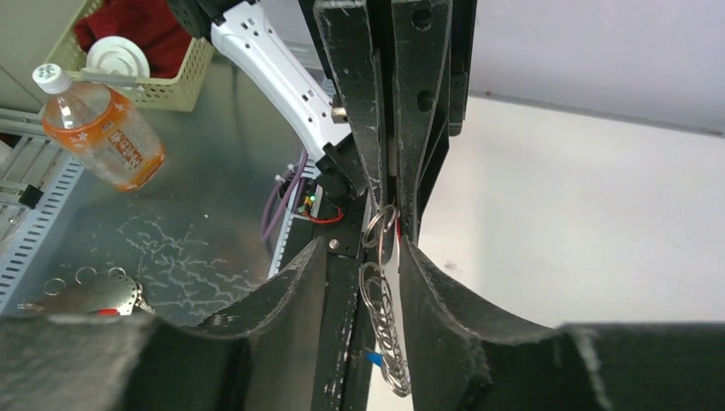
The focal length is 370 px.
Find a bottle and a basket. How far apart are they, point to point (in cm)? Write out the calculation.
Bottle: at (94, 122), depth ≈ 44.5 cm
Basket: at (155, 93), depth ≈ 59.6 cm
Difference in the image plane ≈ 8.1 cm
Depth difference = 59.6 - 44.5 = 15.1 cm
Straight-line distance = √(difference in the image plane² + depth difference²) = √(8.1² + 15.1²) = 17.1 cm
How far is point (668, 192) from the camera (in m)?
0.62
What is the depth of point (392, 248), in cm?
17.5
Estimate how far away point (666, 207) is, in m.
0.61
